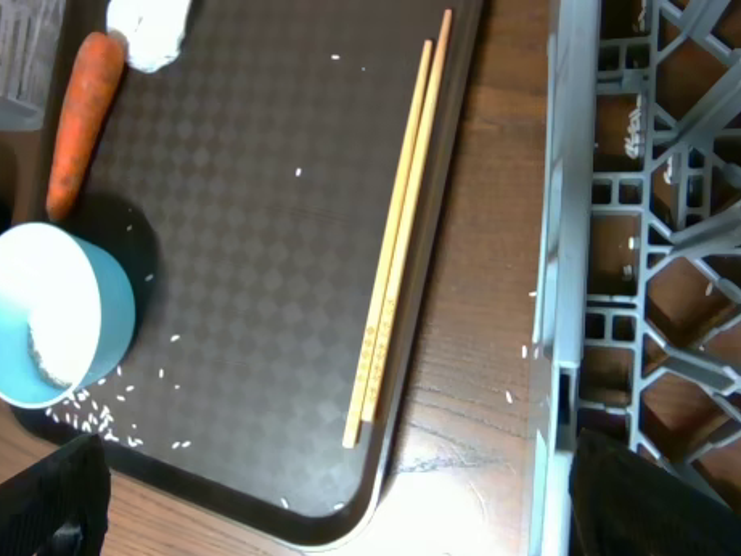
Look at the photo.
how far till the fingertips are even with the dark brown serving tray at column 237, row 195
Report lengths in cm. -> Around 26 centimeters forward.
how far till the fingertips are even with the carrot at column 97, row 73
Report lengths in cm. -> Around 31 centimeters forward.
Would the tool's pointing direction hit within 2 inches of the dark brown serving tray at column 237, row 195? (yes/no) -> no
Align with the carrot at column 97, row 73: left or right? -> Left for the carrot at column 97, row 73.
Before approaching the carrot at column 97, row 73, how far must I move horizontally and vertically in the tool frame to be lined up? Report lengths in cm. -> Go 17 centimeters left and 6 centimeters up.
